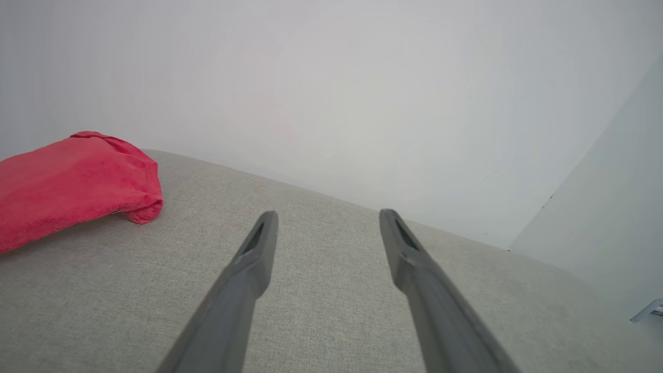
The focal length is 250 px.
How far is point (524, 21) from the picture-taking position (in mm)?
496

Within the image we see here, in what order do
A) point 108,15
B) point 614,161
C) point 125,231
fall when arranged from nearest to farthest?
1. point 125,231
2. point 108,15
3. point 614,161

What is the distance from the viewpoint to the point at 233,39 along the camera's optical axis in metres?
0.490

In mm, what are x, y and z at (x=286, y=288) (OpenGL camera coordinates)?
(-47, -93, -262)

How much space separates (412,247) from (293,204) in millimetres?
339

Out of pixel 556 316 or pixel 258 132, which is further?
pixel 258 132

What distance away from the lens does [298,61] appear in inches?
20.26

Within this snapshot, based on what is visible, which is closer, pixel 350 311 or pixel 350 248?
pixel 350 311

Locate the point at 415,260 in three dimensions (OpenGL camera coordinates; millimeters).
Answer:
(25, -19, -76)

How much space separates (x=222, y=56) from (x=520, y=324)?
68.4 cm

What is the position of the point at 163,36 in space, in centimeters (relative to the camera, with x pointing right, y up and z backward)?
(-33.0, 32.1, -48.1)

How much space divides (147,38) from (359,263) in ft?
1.929

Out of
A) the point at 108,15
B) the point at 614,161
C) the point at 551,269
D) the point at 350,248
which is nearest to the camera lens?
the point at 350,248

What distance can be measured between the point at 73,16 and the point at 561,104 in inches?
42.21

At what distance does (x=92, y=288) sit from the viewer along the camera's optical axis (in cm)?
20.3

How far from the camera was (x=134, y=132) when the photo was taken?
0.567m

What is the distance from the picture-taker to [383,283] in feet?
1.027

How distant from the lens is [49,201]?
210 millimetres

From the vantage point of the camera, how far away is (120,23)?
0.467 metres

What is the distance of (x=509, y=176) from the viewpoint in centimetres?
67.0

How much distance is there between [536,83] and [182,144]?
0.827m

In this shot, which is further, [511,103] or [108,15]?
[511,103]

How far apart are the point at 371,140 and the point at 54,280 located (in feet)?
1.832
